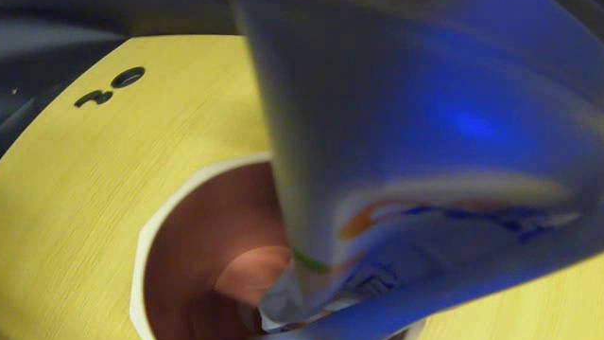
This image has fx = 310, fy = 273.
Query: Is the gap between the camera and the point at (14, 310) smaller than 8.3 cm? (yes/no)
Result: No
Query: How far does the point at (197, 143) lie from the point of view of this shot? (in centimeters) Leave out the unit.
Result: 28.2
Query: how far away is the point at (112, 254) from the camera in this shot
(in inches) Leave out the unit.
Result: 8.3
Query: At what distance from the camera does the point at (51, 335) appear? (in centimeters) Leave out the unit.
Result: 15.9
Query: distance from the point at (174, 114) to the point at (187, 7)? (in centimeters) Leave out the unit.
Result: 20.5
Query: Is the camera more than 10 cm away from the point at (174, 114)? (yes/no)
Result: Yes
